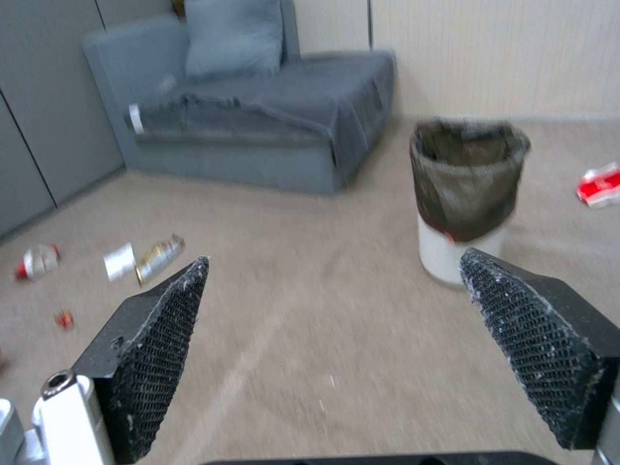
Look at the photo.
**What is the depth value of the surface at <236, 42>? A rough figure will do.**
1.63 meters

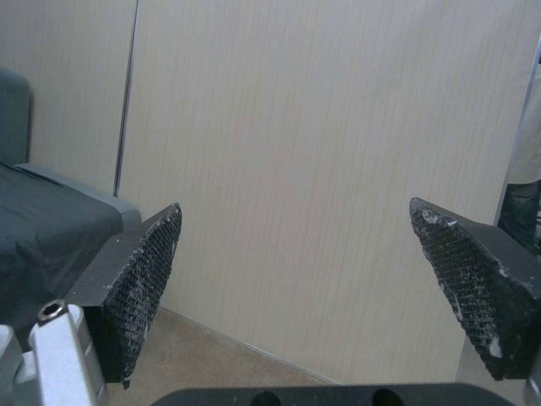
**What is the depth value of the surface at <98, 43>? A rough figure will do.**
1.03 meters

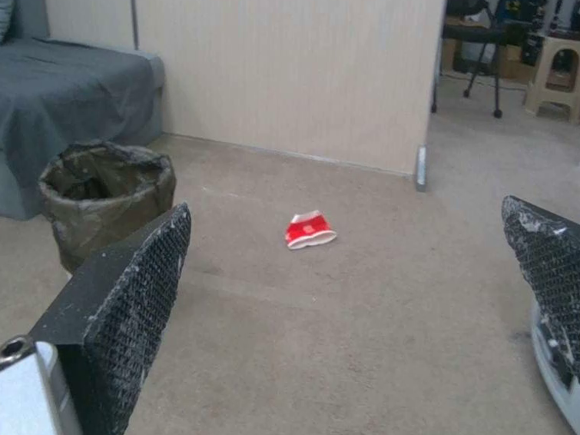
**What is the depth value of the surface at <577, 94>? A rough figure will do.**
2.47 meters

